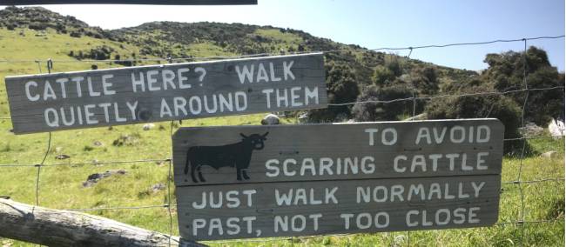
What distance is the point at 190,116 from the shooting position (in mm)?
2795

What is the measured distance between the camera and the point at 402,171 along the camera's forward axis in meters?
2.99

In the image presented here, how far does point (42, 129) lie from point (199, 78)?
43.8 inches

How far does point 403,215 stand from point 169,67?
1975 millimetres

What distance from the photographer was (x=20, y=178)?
41.1ft

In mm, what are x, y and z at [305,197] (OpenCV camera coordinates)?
(157, 526, 2926)

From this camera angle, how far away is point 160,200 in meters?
9.05

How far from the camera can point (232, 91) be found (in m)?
2.80

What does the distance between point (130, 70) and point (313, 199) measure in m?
1.53

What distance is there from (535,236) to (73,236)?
3960 mm

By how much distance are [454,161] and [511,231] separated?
1.48 m

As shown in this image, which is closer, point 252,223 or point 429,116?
point 252,223

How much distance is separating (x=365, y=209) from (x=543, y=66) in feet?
55.7

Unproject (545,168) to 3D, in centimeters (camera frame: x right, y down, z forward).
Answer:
(448, 77, 707)

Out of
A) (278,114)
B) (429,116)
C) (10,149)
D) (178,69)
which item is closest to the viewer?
(178,69)

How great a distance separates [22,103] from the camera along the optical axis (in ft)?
9.11

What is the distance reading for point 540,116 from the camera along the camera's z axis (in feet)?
45.1

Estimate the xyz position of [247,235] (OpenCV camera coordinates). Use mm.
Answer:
(-250, 793, 2938)

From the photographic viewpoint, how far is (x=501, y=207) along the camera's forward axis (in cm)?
489

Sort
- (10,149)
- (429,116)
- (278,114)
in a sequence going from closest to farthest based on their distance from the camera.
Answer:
1. (429,116)
2. (10,149)
3. (278,114)

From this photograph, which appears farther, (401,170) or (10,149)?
(10,149)

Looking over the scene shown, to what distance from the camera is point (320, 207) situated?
9.71 ft

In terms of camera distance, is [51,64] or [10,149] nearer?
[51,64]
